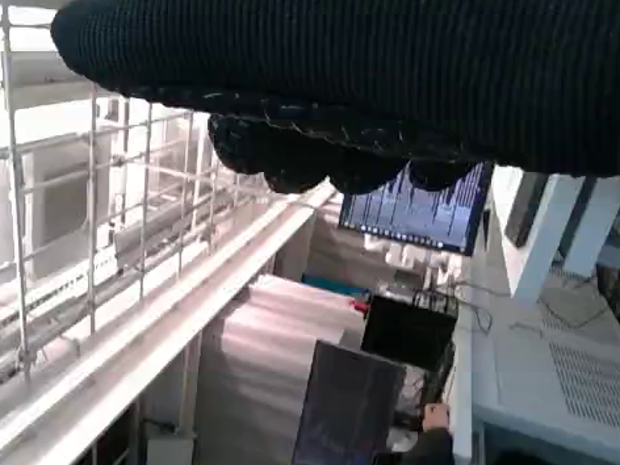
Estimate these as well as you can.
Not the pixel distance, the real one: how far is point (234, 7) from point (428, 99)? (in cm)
3 centimeters.
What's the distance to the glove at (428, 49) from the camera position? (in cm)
6 centimeters.
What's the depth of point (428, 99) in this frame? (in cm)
6 centimeters.
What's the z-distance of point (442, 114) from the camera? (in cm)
6 centimeters.
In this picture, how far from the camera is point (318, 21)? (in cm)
6 centimeters.
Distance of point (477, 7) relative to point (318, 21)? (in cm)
2 centimeters.
